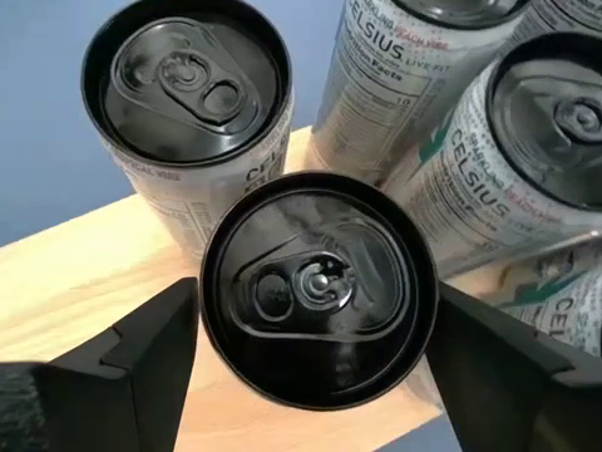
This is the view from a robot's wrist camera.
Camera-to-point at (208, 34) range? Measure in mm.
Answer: 108 millimeters
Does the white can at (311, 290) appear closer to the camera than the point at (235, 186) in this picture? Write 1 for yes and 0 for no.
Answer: 1
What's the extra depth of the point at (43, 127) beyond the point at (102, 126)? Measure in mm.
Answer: 199 millimeters
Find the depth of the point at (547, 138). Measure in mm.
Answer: 112 millimeters
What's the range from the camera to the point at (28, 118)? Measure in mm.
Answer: 299 millimeters
